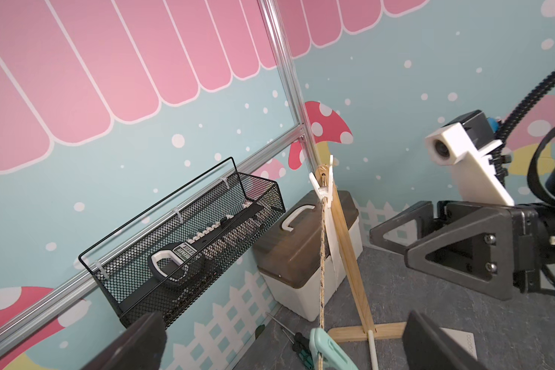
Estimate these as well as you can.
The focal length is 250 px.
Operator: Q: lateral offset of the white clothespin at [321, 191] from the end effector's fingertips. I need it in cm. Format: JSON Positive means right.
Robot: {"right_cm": 5.8}
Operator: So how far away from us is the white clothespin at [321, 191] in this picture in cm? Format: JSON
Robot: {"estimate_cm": 35.9}
